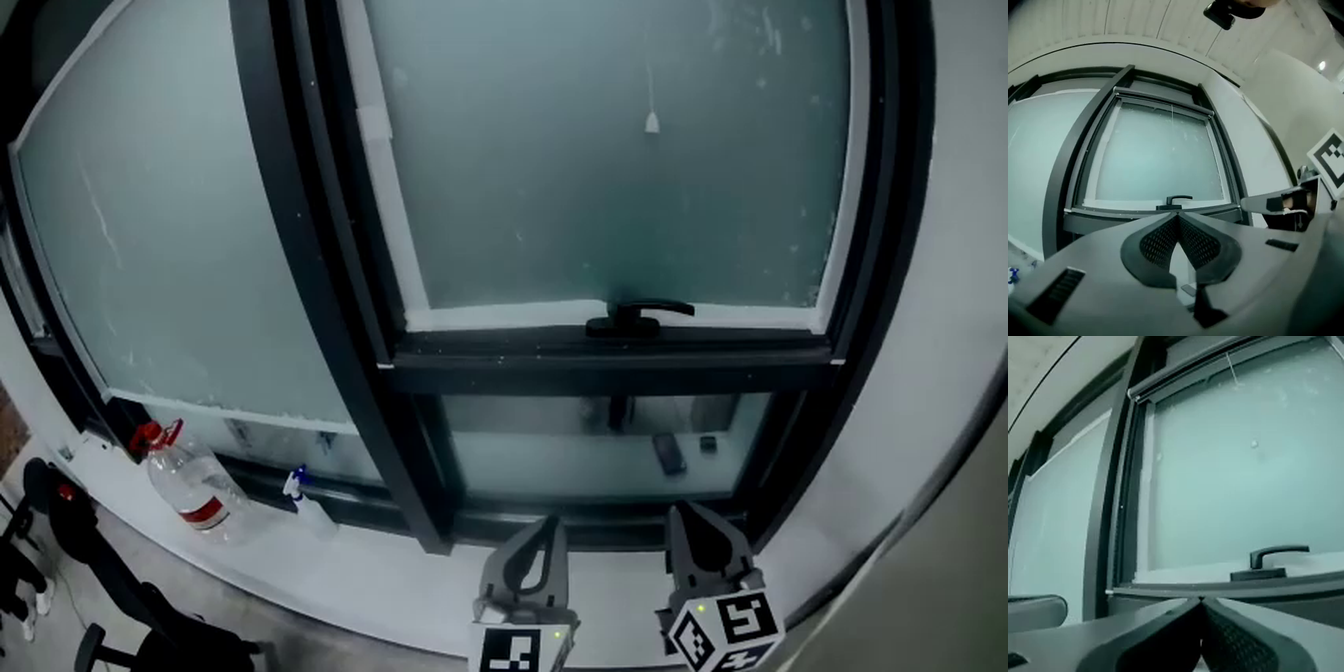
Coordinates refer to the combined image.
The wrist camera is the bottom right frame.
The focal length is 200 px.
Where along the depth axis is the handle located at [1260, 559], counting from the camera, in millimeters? around 371 mm
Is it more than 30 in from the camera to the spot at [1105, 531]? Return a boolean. false
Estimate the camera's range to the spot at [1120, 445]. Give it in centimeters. around 70.4 cm
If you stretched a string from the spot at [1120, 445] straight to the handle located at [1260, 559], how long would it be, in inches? around 23.4 in
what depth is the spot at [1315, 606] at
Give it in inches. around 10.2 in
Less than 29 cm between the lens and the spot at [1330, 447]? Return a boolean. false
